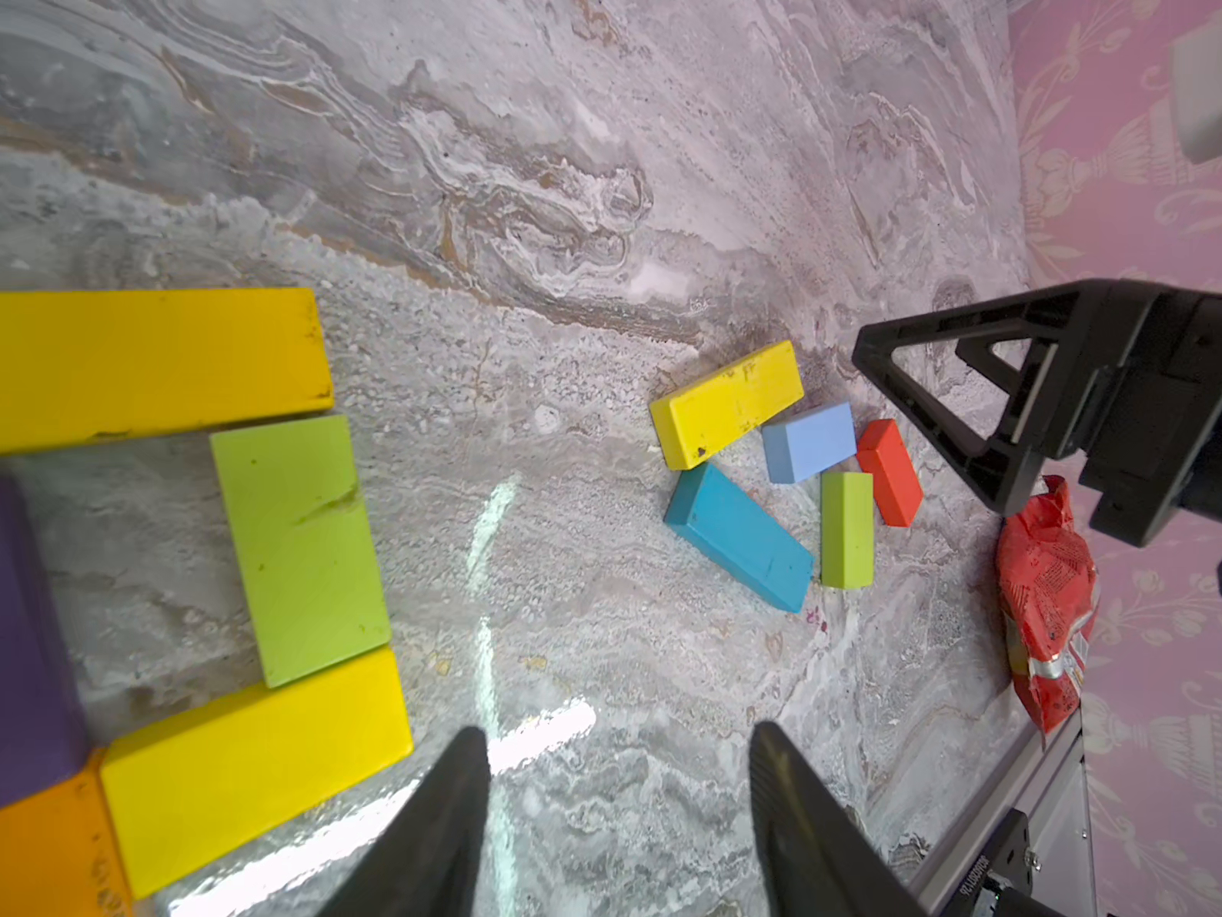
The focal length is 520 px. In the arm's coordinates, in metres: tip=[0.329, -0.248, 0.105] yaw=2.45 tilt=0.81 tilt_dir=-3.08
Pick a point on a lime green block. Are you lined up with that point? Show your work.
Lime green block: at (285, 466)
Where the gripper would land if it went straight down: (447, 635)
Gap right in the image: about -0.046 m
Gap up in the image: about 0.050 m
Image right, in the arm's axes = (cos(yaw), sin(yaw)) = (cos(2.45), sin(2.45)) = (-0.770, 0.638)
Image up, in the arm's axes = (-sin(yaw), cos(yaw)) = (-0.638, -0.770)
Move = gap right * image right + gap up * image up = -0.046 * (-0.770, 0.638) + 0.050 * (-0.638, -0.770) = (0.004, -0.068) m
New position = tip + move = (0.329, -0.248) + (0.004, -0.068) = (0.333, -0.316) m
Length of the move = sqrt(0.004^2 + (-0.068)^2) = 0.068 m
Lined up (within 0.02 m)? 0.068 >= 0.02, so no
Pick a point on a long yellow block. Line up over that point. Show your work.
Long yellow block: at (716, 409)
Where the gripper would land if it went straight down: (447, 635)
Gap right in the image: about 0.110 m
Gap up in the image: about 0.076 m
Image right, in the arm's axes = (cos(yaw), sin(yaw)) = (cos(2.45), sin(2.45)) = (-0.770, 0.638)
Image up, in the arm's axes = (-sin(yaw), cos(yaw)) = (-0.638, -0.770)
Move = gap right * image right + gap up * image up = 0.110 * (-0.770, 0.638) + 0.076 * (-0.638, -0.770) = (-0.133, 0.012) m
New position = tip + move = (0.329, -0.248) + (-0.133, 0.012) = (0.196, -0.236) m
Length of the move = sqrt((-0.133)^2 + 0.012^2) = 0.134 m
Lined up before the move (within 0.02 m)? 0.134 >= 0.02, so no
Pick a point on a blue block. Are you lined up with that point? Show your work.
Blue block: at (716, 517)
Where the gripper would land if it went straight down: (447, 635)
Gap right in the image: about 0.109 m
Gap up in the image: about 0.032 m
Image right, in the arm's axes = (cos(yaw), sin(yaw)) = (cos(2.45), sin(2.45)) = (-0.770, 0.638)
Image up, in the arm's axes = (-sin(yaw), cos(yaw)) = (-0.638, -0.770)
Move = gap right * image right + gap up * image up = 0.109 * (-0.770, 0.638) + 0.032 * (-0.638, -0.770) = (-0.104, 0.045) m
New position = tip + move = (0.329, -0.248) + (-0.104, 0.045) = (0.225, -0.203) m
Length of the move = sqrt((-0.104)^2 + 0.045^2) = 0.113 m
Lined up (within 0.02 m)? 0.113 >= 0.02, so no
